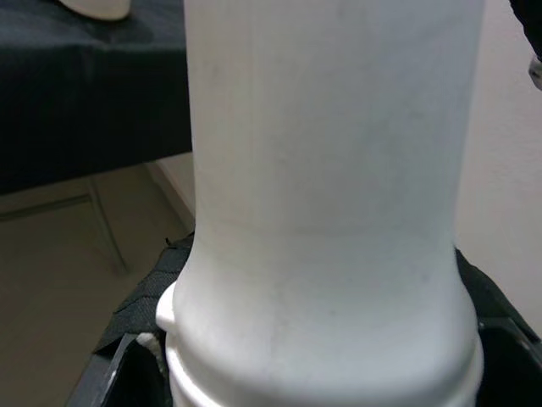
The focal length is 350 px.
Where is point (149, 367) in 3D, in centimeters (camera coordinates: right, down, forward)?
(-2.3, 3.0, 6.3)

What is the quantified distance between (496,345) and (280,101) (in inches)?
2.28

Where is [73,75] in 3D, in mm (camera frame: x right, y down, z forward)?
(-130, -82, 224)

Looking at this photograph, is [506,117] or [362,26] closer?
[362,26]

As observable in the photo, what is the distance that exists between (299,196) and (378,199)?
0.01 meters

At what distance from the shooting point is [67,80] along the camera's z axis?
0.22 meters

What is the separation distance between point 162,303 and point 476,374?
5.9cm

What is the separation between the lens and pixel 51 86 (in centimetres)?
22.0

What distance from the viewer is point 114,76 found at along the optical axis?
0.792ft

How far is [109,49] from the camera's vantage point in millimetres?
231

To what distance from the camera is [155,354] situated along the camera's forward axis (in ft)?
0.20

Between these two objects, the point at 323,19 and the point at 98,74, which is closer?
the point at 323,19

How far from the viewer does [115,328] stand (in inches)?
2.51

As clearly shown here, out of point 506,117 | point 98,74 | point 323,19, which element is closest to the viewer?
point 323,19

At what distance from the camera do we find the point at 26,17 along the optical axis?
206 mm

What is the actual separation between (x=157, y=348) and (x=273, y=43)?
5.4 centimetres

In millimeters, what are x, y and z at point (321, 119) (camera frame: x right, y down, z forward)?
(7, -12, 50)

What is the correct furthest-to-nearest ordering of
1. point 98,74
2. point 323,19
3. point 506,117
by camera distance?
1. point 506,117
2. point 98,74
3. point 323,19

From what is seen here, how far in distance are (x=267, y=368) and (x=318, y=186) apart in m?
0.03

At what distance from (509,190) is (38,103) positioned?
1.580ft

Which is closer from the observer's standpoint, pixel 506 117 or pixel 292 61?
pixel 292 61

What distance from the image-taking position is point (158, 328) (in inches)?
2.48

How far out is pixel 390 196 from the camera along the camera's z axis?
0.06 metres
